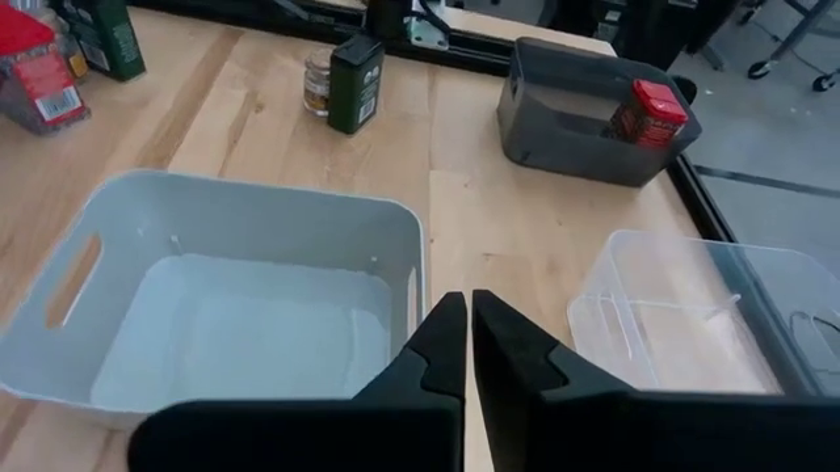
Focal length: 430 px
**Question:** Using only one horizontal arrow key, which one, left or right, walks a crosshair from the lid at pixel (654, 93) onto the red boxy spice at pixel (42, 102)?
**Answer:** left

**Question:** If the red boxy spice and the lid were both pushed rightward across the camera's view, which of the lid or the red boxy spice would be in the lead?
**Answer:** the lid

